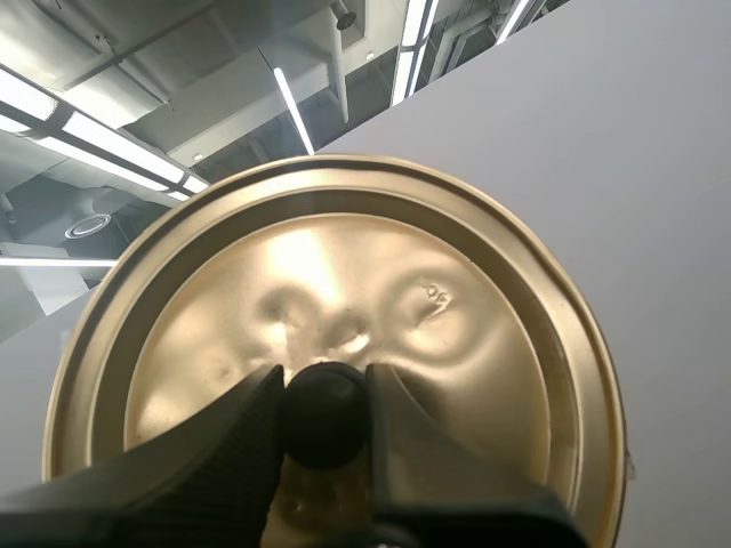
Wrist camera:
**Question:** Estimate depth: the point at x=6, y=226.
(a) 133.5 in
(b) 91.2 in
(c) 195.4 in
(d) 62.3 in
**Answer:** b

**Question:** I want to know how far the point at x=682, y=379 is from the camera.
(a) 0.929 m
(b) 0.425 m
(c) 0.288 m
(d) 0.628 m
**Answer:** b

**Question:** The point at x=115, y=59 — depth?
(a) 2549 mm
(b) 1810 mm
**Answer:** b

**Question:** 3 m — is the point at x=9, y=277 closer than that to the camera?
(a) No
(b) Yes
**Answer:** b

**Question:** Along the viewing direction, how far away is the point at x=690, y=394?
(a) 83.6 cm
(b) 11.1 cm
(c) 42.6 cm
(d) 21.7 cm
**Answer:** c

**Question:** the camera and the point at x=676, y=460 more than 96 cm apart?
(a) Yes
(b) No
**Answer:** b

